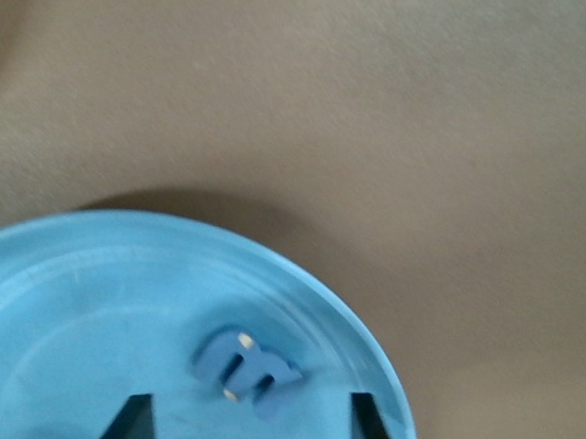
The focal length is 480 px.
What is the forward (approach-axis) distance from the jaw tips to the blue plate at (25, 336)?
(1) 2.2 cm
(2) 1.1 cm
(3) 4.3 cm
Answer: 2
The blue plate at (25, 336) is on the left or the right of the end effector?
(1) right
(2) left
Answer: 2
